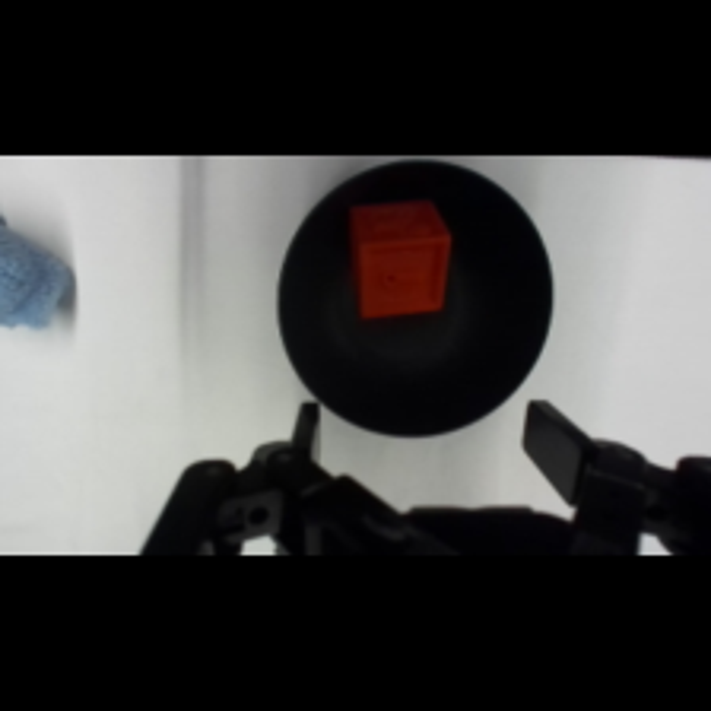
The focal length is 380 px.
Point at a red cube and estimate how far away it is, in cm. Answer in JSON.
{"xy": [401, 258], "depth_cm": 22.8}
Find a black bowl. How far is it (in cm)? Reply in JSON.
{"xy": [322, 357], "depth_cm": 27.6}
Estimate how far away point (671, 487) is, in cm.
10.5
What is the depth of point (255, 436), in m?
0.317
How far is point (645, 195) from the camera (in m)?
0.295
